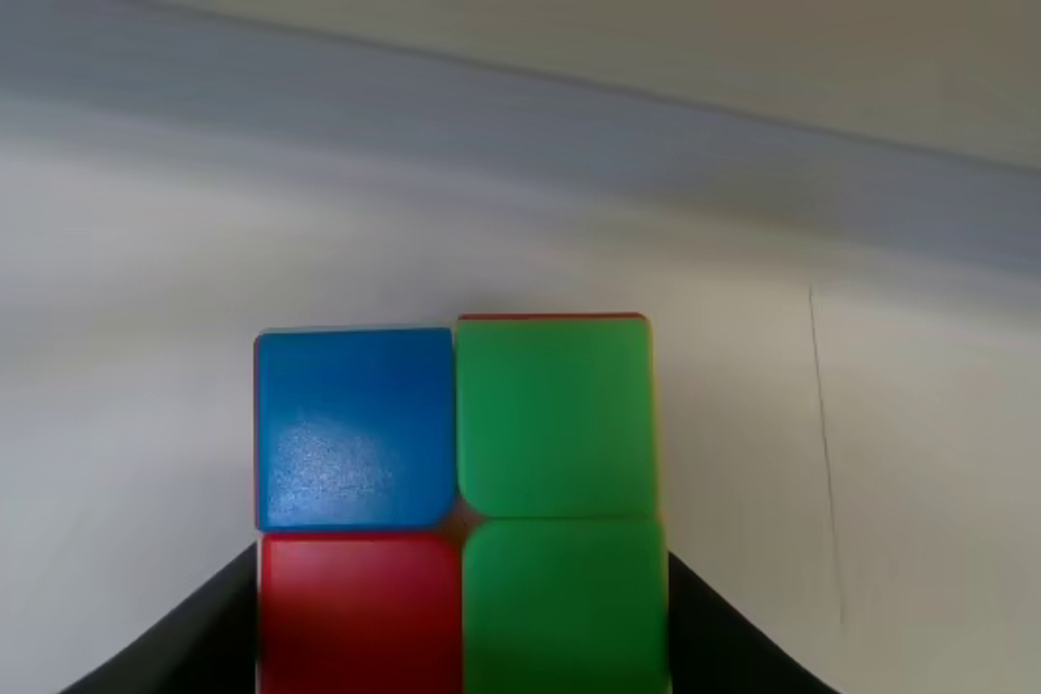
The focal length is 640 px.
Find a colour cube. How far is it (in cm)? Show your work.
Position in the image: (402, 418)
Opposite edges: (258, 512), (655, 507)
Apparent size = sqrt((655 - 258)**2 + (512 - 507)**2) = 397 px
Physical size ~ 4.9 cm
Distance = focal length * physical size / apparent size = 640 * 4.9 / 397 = 7.9 cm
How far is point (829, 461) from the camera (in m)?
0.17
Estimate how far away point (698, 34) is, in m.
0.18
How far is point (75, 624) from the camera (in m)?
0.13
